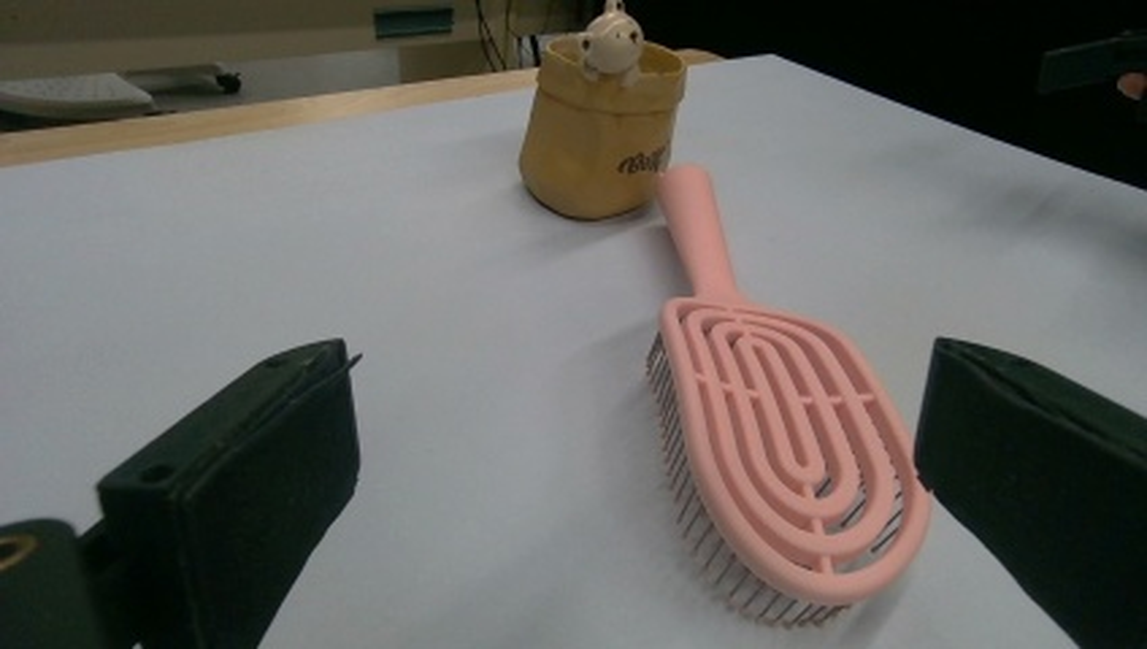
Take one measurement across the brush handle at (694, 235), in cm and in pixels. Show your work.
Physical size: about 2.2 cm
Edge pixels: (676, 240), (720, 229)
Size in pixels = sqrt((720 - 676)^2 + (240 - 229)^2) = 45 px
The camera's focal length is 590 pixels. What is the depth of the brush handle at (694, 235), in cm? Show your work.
Distance = focal length * physical size / size in pixels = 590 * 2.2 / 45 = 28.8 cm
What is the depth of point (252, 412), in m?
0.067
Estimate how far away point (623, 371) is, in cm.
23.4
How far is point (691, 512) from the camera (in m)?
0.183
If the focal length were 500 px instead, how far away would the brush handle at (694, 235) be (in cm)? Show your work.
Distance = focal length * physical size / size in pixels = 500 * 2.2 / 45 = 24.4 cm
